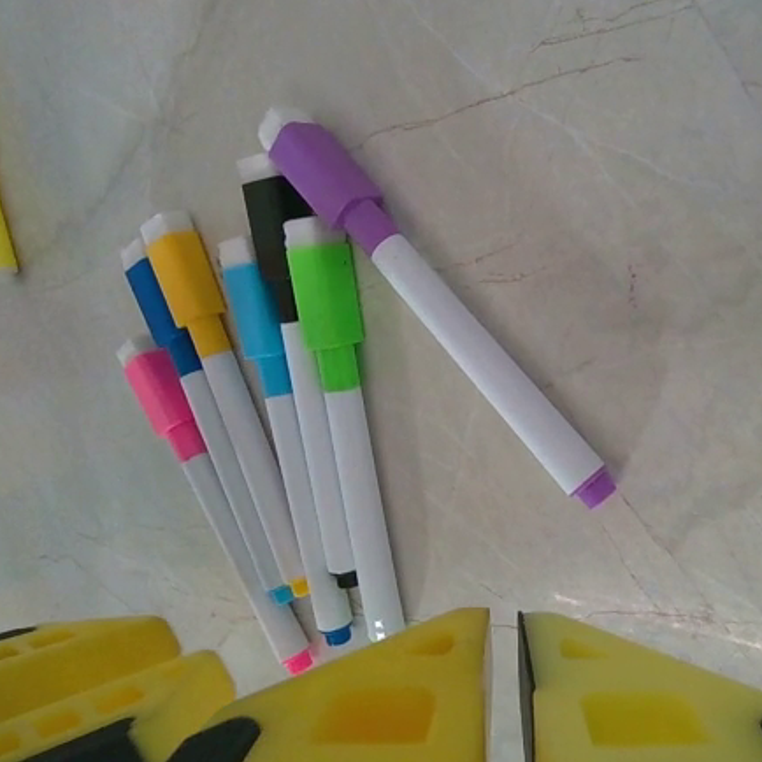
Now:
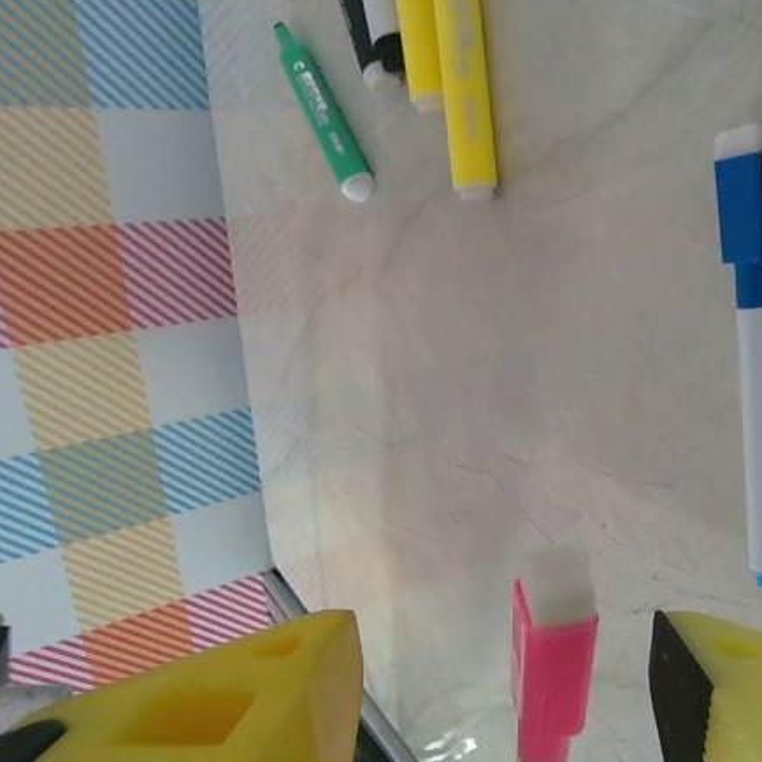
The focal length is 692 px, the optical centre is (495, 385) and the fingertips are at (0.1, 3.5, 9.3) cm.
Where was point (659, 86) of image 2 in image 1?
[123, 176]
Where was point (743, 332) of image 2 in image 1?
[188, 393]
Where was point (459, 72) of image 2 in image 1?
out of view
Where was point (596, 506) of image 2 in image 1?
[157, 562]
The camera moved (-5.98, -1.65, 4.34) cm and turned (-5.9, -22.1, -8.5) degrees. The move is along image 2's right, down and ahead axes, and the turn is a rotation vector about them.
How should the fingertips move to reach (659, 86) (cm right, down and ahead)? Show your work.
Same point in image 1: (123, 176)
Lens distortion: small
With the camera's turn undone = (123, 176) rotated by (5.9, 22.1, 8.5) degrees = (448, 92)
Shift in x = 448 - 659 = -211 px
Pixels from centre = 448 - 495 = -47 px
Depth = (focal length * move right - pixels from centre * move ahead) / shift = (692 * (-5.98) - (-47) * 4.34) / (-211) = (-4138.16 - (-203.98)) / (-211) = -3934.18 / (-211) = 18.6 cm
Right of the camera = (x - centre x) * depth / focal length = (659 - 495) * 18.6 / 692 = 4.4 cm
Down from the camera = (y - centre y) * depth / focal length = (86 - 385) * 18.6 / 692 = -8.0 cm
Offset = (right, down, depth) - fingertips = (4.4, -8.0, 18.6) - (0.1, 3.5, 9.3) = (4.3, -11.5, 9.3) cm
If I closed now, would that point be between the fingertips? no
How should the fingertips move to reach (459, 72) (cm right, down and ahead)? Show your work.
Same point in image 1: out of view, so can't triangulate
Depth by eye ~ 23.2 cm
Right of the camera = (x - centre x) * depth / focal length = (459 - 495) * 23.2 / 692 = -1.2 cm
Down from the camera = (y - centre y) * depth / focal length = (72 - 385) * 23.2 / 692 = -10.5 cm
Offset = (right, down, depth) - fingertips = (-1.2, -10.5, 23.2) - (0.1, 3.5, 9.3) = (-1.3, -14.0, 13.9) cm
If I closed now, would that point be between the fingertips? no
